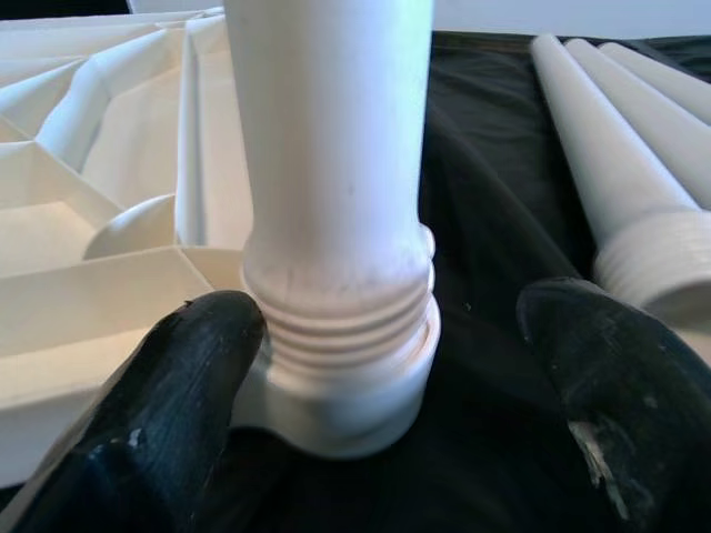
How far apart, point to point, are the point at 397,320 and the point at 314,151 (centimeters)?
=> 4.0 cm.
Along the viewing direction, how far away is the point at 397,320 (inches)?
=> 3.6 in.
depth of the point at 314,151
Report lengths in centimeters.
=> 7.1 cm.
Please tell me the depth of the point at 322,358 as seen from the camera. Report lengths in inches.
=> 3.6 in.
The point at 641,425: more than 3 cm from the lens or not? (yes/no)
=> Yes.
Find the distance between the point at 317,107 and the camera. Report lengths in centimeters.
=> 6.7 cm.
